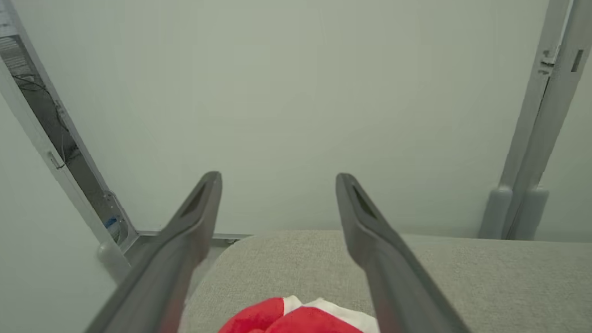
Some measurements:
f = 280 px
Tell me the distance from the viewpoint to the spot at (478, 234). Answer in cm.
63.5 cm.
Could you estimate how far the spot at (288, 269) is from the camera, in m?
0.316 m.
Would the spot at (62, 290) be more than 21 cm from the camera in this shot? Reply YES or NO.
YES.
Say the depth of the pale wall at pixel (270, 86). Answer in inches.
20.9 in.
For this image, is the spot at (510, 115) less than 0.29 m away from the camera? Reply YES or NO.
NO.
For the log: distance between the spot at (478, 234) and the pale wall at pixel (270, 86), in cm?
55.3 cm.
